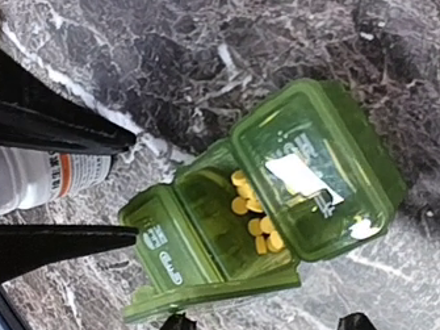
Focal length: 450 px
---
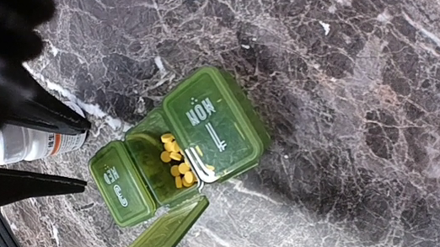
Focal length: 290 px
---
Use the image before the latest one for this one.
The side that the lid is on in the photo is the right.
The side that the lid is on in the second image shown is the left.
